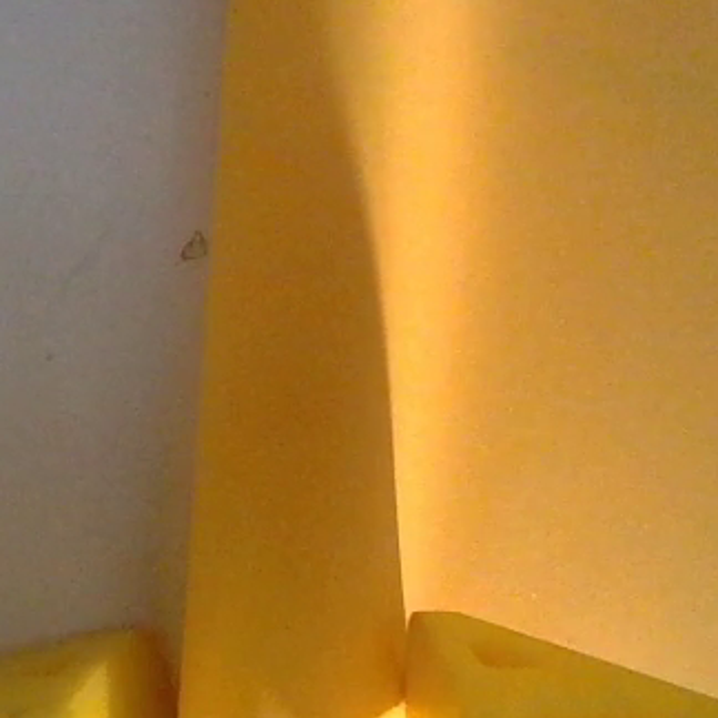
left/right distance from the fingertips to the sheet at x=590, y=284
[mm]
right by 34 mm
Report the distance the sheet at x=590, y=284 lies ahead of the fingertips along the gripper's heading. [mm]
16 mm
